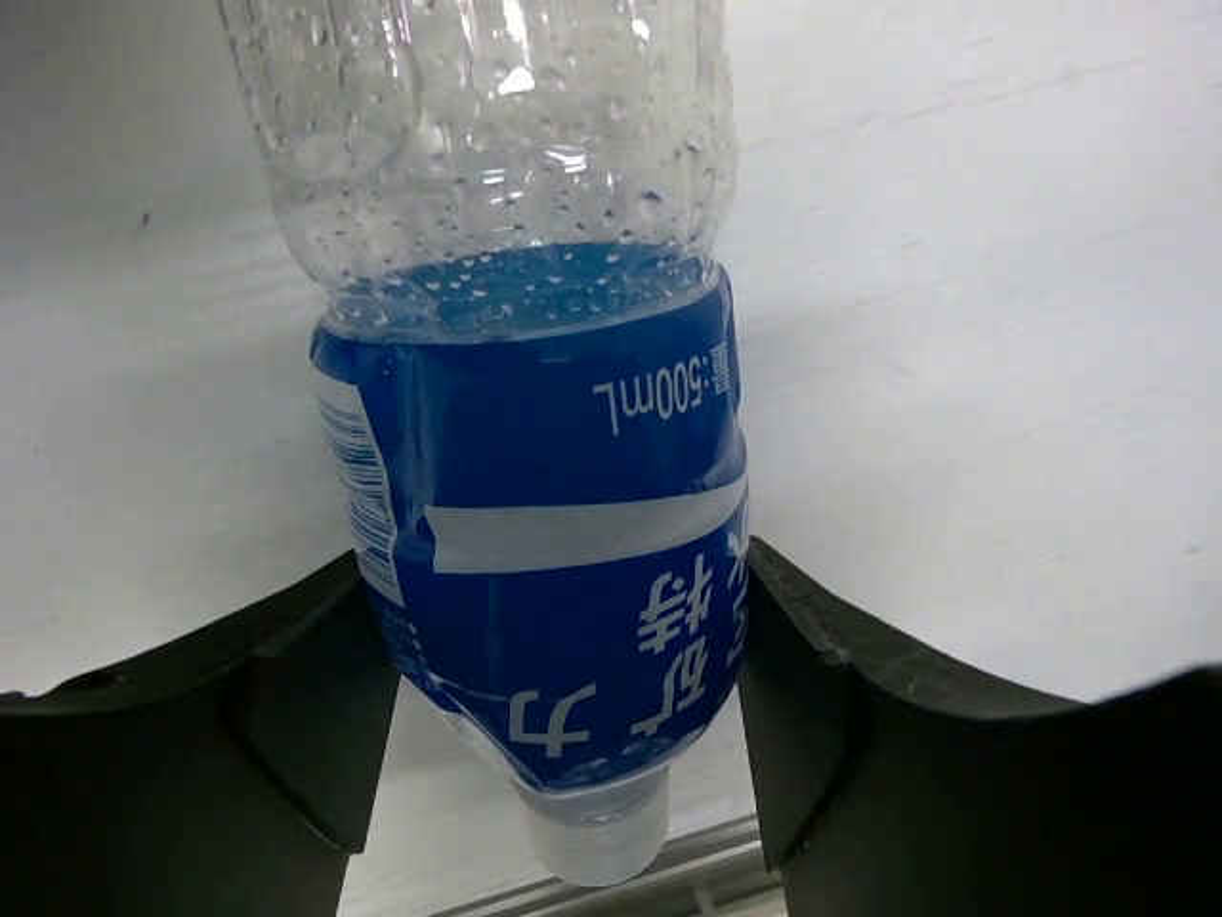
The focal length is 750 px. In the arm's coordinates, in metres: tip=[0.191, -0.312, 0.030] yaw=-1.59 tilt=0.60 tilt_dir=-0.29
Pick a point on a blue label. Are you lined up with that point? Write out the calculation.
Blue label: pixel (548, 486)
Going straight down, the gripper lands at: (569, 550)
Offset right in the image ≈ -0.009 m
Offset up in the image ≈ 0.030 m
Image right, in the arm's axes = (cos(yaw), sin(yaw)) = (cos(-1.59), sin(-1.59)) = (-0.019, -1.000)
Image up, in the arm's axes = (-sin(yaw), cos(yaw)) = (1.000, -0.019)
Move = offset right × image right + offset up × image up = -0.009 × (-0.019, -1.000) + 0.030 × (1.000, -0.019) = (0.030, 0.008) m
New position = tip + move = (0.191, -0.312) + (0.030, 0.008) = (0.221, -0.304) m
Length of the move = √(0.030² + 0.008²) = 0.031 m
Lined up (within 0.02 m)? 0.031 ≥ 0.02, so no
